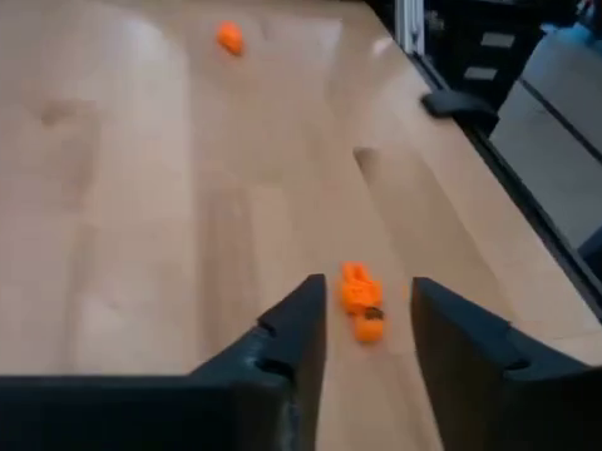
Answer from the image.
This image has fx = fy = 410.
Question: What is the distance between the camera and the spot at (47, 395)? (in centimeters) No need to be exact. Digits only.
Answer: 4

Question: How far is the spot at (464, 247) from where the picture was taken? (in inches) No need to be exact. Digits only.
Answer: 8

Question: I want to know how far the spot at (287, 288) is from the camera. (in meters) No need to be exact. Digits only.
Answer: 0.17

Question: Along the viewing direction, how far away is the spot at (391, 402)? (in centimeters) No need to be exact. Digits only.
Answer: 15

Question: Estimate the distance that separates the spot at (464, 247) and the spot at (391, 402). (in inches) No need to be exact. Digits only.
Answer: 4

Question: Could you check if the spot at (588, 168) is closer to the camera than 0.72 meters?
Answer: no

